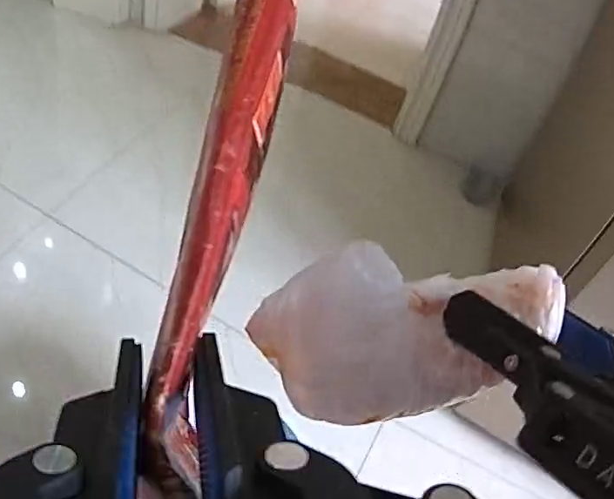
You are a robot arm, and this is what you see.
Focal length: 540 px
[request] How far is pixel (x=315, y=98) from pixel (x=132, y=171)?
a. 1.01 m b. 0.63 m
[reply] b.
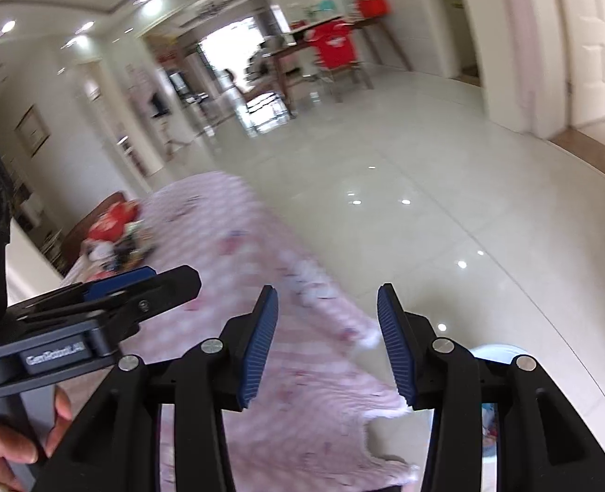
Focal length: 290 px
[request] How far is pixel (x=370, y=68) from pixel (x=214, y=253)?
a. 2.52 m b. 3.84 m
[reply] b.
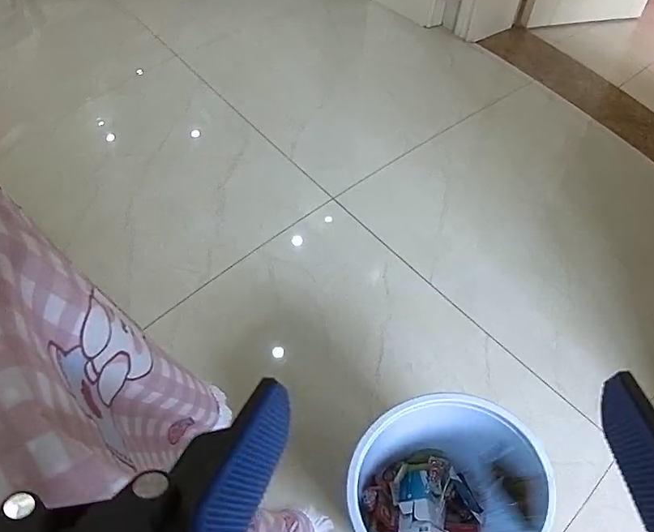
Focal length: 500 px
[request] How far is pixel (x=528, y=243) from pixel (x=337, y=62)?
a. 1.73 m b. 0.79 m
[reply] b.
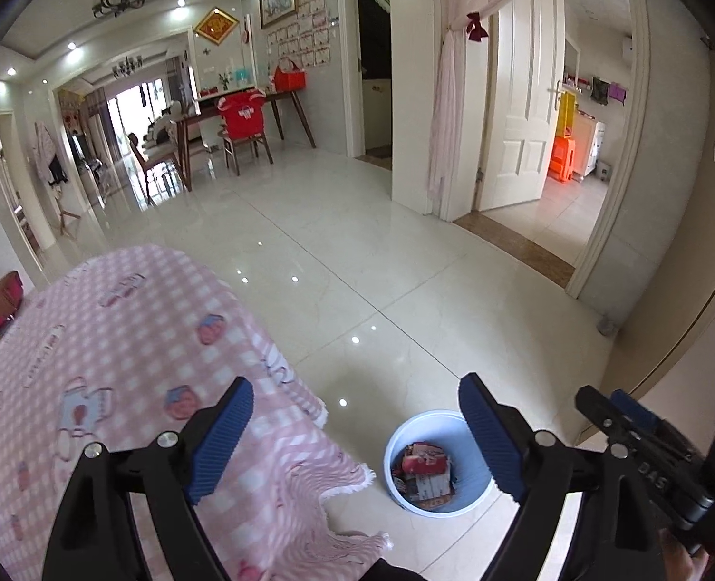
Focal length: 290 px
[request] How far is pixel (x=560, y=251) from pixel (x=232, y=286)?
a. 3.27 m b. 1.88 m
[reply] b.
